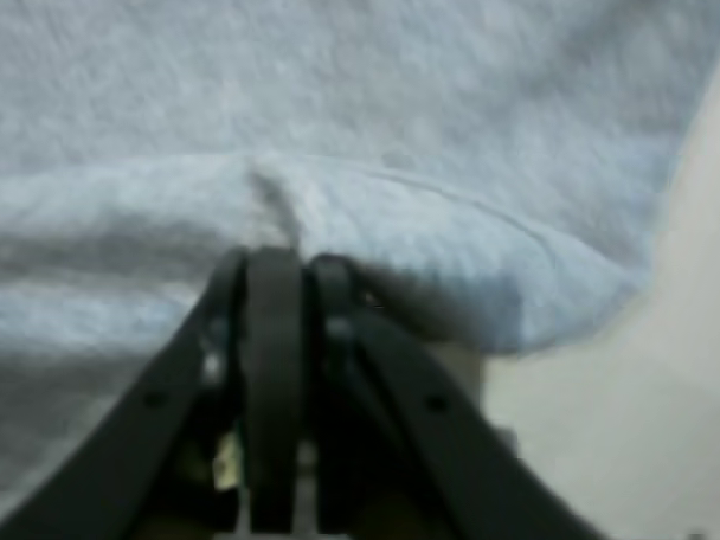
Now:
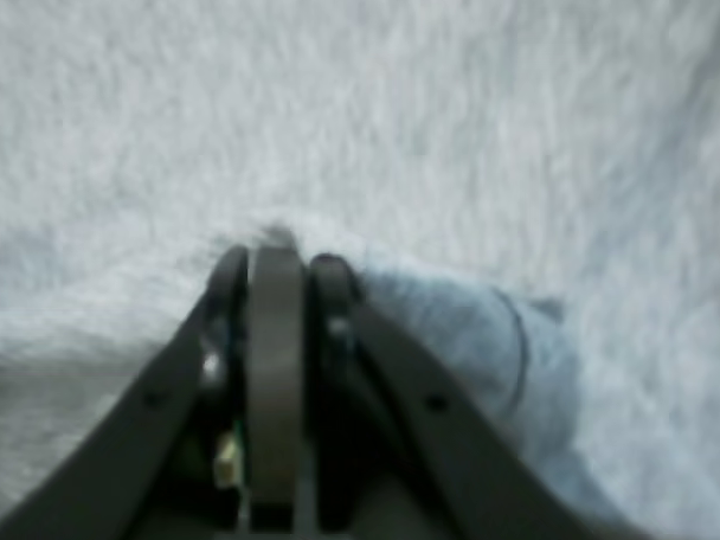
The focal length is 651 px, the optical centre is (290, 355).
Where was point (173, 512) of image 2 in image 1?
on the gripper
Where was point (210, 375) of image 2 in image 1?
on the gripper
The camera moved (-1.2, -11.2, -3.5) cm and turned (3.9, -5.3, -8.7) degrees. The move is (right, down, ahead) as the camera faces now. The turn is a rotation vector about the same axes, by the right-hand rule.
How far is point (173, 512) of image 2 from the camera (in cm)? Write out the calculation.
In image 1: it moves with the camera, so can't triangulate
Depth by eye ≈ 7.7 cm
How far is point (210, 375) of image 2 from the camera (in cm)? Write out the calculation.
In image 1: it moves with the camera, so can't triangulate
Depth by eye ≈ 8.9 cm
